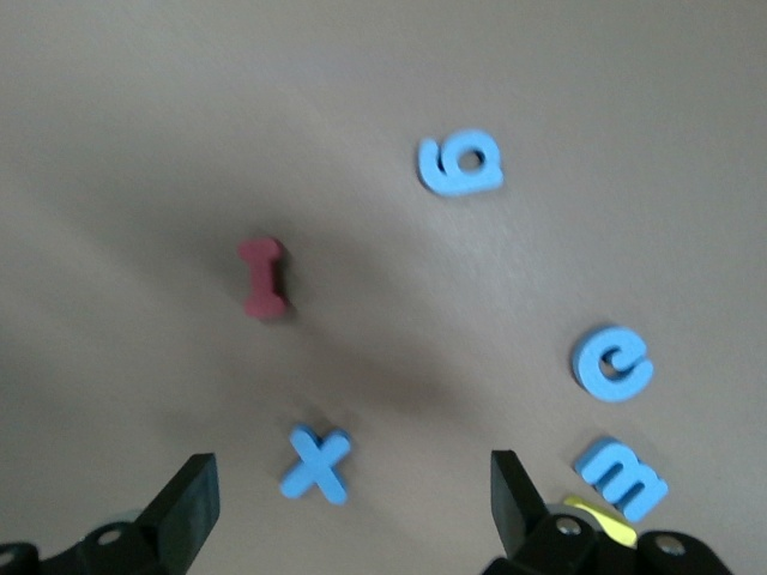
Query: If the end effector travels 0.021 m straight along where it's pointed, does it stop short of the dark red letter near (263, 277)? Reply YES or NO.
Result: YES
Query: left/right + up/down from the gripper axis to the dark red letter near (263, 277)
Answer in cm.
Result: 3.9 cm left, 6.1 cm up
